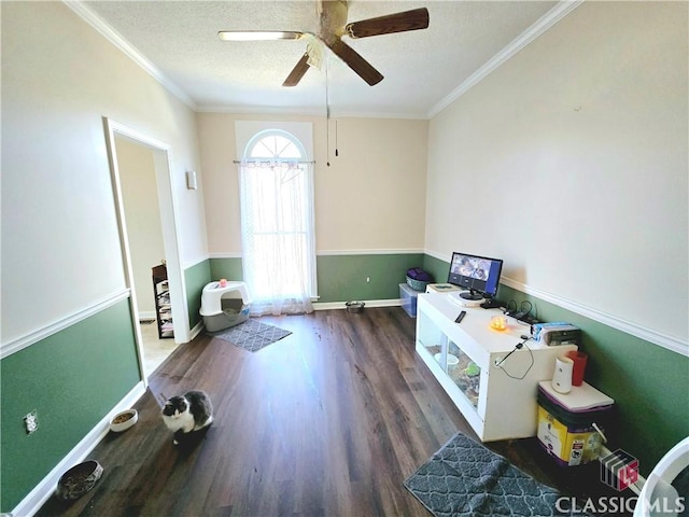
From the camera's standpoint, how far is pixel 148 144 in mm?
2434

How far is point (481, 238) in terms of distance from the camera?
275cm

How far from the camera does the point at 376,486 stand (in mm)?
1496

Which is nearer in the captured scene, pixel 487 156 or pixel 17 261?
pixel 17 261

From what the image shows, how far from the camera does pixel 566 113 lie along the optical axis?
5.92 feet

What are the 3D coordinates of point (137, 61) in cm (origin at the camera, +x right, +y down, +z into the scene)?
(-174, -165, 228)

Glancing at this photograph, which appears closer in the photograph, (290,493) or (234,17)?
(290,493)

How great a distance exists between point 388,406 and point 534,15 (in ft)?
9.75

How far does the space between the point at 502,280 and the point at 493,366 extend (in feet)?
3.61

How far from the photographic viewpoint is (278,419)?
6.53 ft

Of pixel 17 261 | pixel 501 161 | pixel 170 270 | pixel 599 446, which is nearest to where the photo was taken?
pixel 17 261

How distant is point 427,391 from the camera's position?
228cm

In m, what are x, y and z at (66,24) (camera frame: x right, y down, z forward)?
(-1.64, -1.38, 1.60)

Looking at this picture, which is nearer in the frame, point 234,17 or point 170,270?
point 234,17

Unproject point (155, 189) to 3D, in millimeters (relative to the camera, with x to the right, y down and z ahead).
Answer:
(-2461, -904, 3539)

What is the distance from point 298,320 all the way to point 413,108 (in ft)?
10.7

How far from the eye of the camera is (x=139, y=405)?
2.14 meters

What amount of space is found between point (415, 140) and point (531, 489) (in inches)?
150

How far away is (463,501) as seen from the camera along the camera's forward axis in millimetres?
1402

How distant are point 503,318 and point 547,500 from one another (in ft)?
3.32

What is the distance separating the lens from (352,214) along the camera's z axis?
13.0 feet

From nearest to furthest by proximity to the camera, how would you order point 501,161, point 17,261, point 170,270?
point 17,261 → point 501,161 → point 170,270

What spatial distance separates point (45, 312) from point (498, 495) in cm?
260
